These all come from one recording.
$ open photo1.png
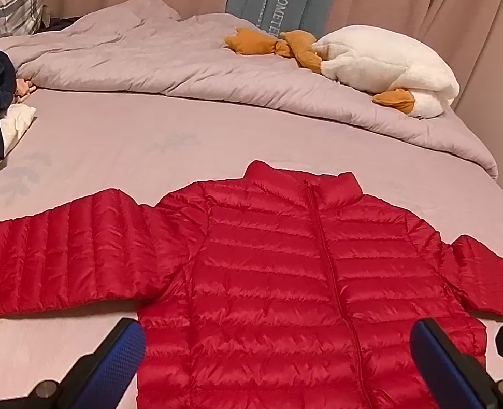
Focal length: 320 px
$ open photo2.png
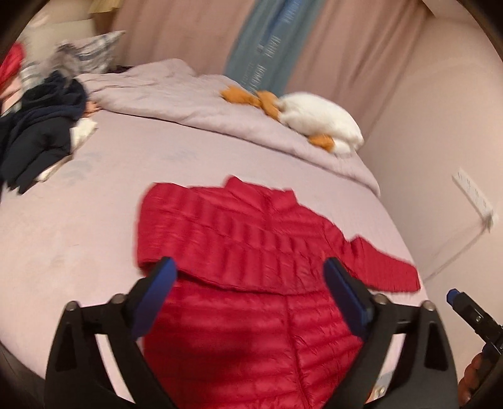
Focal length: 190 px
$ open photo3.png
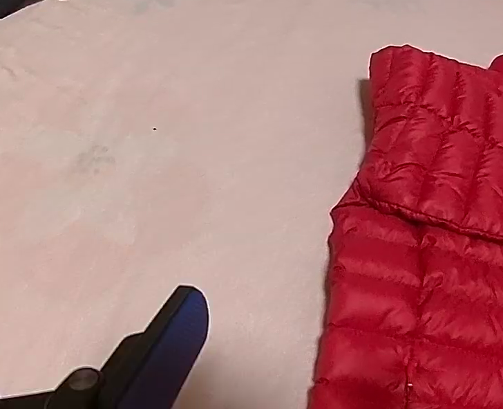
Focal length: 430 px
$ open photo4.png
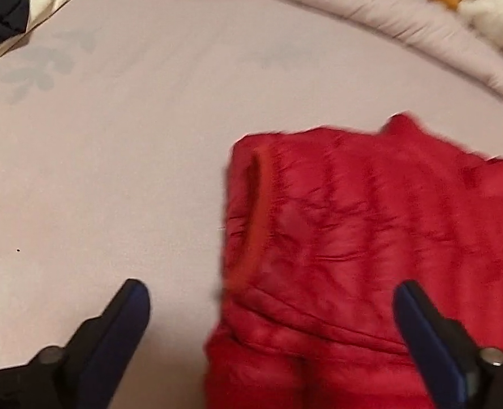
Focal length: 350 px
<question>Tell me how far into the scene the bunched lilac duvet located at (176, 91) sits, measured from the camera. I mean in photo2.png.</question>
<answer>approx. 0.737 m</answer>
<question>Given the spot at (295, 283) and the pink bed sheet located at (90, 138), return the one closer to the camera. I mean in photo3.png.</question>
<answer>the spot at (295, 283)</answer>
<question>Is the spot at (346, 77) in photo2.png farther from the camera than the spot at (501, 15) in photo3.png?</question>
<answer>yes</answer>
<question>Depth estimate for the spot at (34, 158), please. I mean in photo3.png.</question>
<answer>approx. 0.289 m</answer>
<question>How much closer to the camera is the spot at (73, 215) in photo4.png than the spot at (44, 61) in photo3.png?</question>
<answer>0.115 m</answer>
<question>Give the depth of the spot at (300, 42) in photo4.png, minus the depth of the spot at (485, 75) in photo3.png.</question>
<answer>0.093 m</answer>
